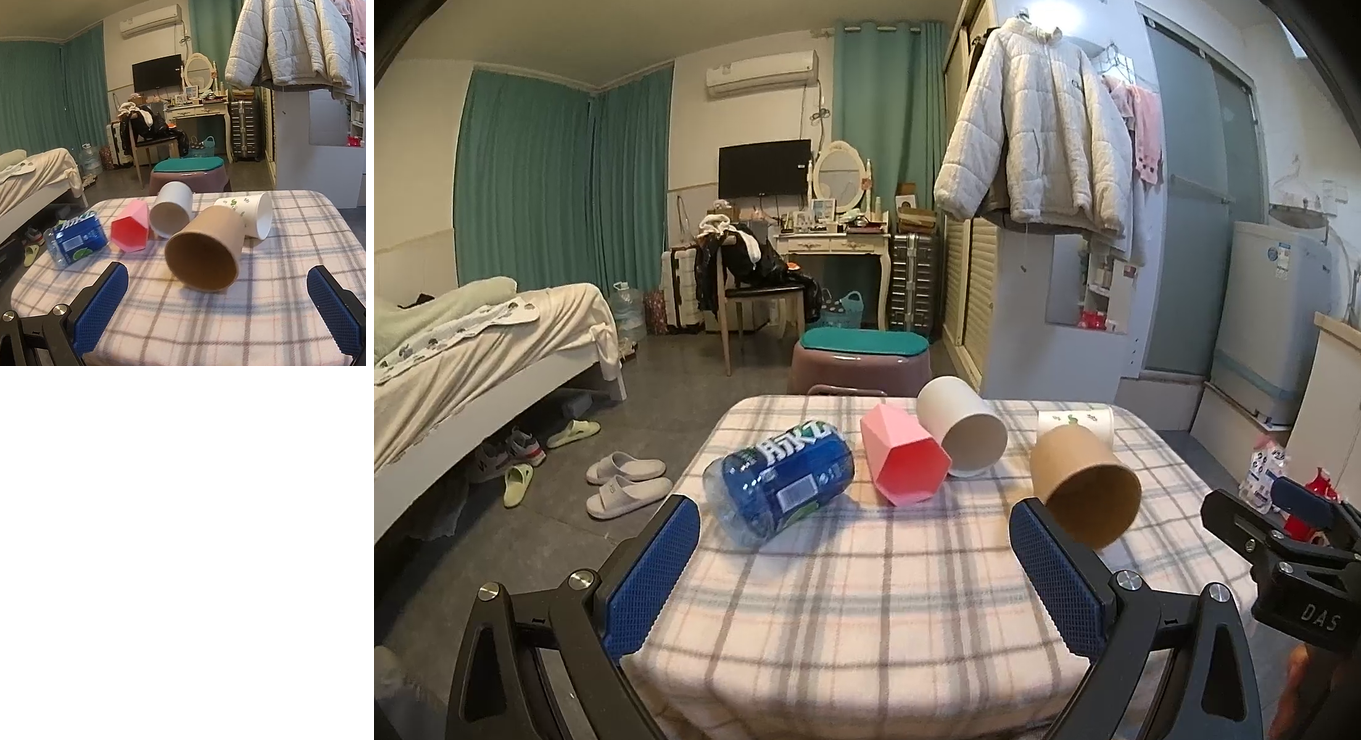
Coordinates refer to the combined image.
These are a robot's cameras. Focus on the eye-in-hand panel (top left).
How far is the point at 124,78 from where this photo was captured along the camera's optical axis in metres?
2.886

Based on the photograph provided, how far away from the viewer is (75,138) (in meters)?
3.557

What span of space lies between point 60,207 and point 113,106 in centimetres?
192.0

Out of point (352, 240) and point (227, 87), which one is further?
point (227, 87)

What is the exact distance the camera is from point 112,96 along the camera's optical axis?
10.048 ft

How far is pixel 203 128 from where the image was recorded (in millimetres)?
2626

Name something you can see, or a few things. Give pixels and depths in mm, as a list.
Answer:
- pink faceted cup (131, 229): 330 mm
- white cup (172, 212): 346 mm
- plaid-covered table (253, 317): 187 mm
- blue-labelled plastic bottle (73, 239): 319 mm
- brown paper cup (206, 249): 289 mm

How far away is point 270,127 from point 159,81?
1667mm

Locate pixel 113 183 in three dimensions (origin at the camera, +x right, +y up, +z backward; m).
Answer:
(-0.831, 0.011, -2.456)

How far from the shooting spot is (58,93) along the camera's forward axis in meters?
3.112

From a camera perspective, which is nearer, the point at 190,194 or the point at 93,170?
the point at 190,194

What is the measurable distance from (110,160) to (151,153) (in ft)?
2.460

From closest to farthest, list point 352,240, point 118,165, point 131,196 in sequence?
point 352,240 < point 131,196 < point 118,165

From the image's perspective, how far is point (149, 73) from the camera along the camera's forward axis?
2.702m

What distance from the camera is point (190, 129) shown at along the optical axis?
267.7 cm

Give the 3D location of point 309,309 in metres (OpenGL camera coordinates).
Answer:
(0.133, -0.137, -0.173)

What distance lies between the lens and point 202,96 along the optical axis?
2.396 metres

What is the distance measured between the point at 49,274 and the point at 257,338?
34.8cm
